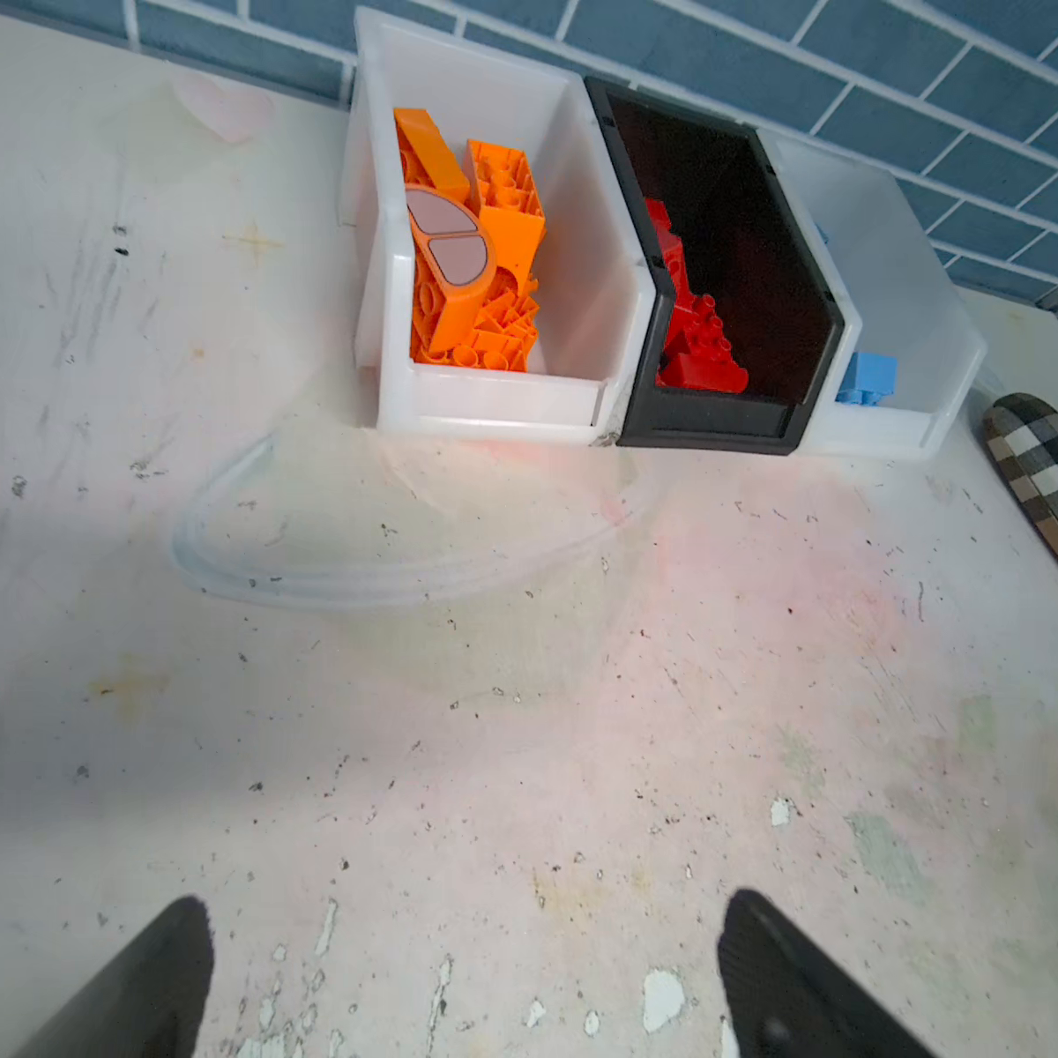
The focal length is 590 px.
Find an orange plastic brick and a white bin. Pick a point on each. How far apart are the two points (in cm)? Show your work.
Orange plastic brick: pixel (504, 200), depth ≈ 29.2 cm
White bin: pixel (493, 97), depth ≈ 30.6 cm
Offset across the image ≈ 5.8 cm
Depth offset = 30.6 - 29.2 = 1.4 cm
Straight-line distance = sqrt(offset across the image^2 + depth offset^2) = sqrt(5.8^2 + 1.4^2) = 6.0 cm
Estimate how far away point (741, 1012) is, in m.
0.084
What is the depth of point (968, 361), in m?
0.352
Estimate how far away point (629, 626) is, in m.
0.291
